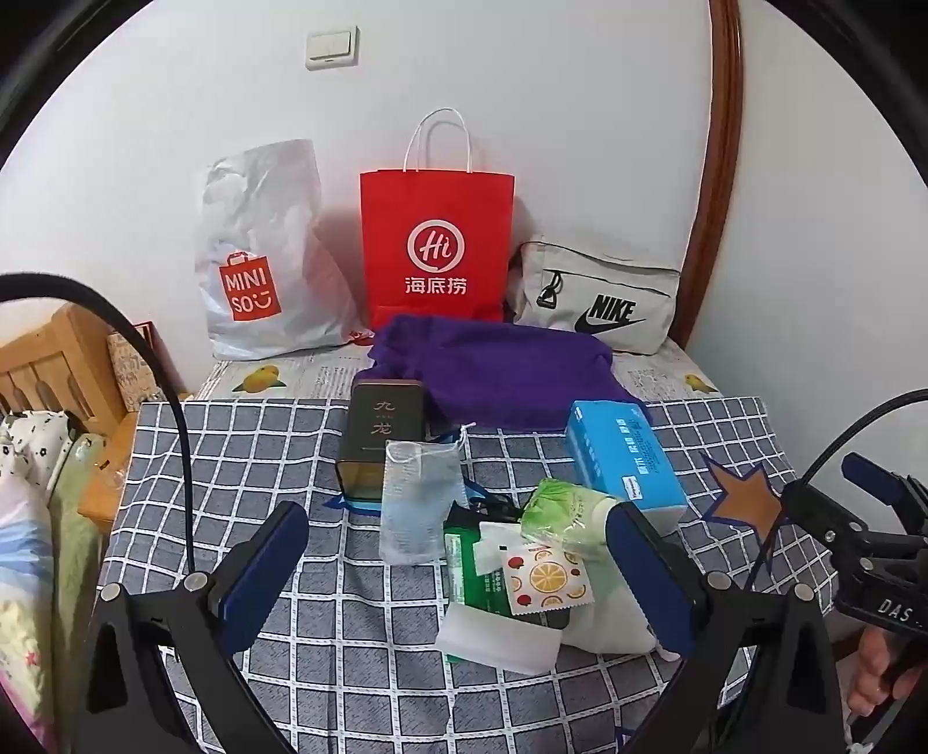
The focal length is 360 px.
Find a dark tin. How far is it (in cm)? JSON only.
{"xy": [380, 441], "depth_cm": 31.9}
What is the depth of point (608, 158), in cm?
53.1
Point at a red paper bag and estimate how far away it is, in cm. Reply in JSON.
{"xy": [437, 244], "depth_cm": 50.0}
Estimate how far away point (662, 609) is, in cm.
6.6
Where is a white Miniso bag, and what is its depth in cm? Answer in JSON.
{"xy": [256, 279], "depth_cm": 41.0}
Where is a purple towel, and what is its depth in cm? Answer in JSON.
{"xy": [499, 366], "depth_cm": 52.7}
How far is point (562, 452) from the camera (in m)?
0.407
